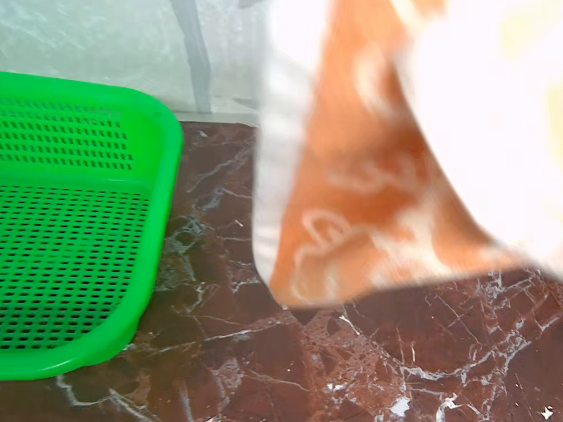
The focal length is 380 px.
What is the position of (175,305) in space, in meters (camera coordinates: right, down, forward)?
(-0.101, 0.090, 0.403)

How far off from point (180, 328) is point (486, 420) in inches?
12.30

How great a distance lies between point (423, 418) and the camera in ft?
1.095

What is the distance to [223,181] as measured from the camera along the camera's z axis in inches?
19.61

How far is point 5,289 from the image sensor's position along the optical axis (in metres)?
0.406

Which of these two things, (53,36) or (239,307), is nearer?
(239,307)

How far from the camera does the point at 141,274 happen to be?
1.029 ft

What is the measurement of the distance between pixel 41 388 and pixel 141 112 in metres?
0.249

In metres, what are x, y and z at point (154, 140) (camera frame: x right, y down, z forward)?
(-0.124, -0.065, 0.437)

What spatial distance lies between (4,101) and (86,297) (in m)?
0.192

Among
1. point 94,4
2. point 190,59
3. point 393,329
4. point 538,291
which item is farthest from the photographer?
point 190,59

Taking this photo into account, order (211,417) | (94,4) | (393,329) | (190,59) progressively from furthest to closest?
(190,59)
(94,4)
(393,329)
(211,417)

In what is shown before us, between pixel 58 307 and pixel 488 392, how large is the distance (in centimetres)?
42.3

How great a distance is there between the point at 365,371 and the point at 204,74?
41.0cm

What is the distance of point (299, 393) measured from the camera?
0.352 m

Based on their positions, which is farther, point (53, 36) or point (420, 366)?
point (53, 36)

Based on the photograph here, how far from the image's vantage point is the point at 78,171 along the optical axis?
480mm

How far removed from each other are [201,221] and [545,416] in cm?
41.9

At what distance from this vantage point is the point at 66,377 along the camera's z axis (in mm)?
364

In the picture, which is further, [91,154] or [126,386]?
[91,154]

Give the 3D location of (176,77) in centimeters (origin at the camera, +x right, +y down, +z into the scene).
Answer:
(-12.7, -15.9, 55.8)

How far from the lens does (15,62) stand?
1.788 ft

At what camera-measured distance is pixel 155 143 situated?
0.436 m
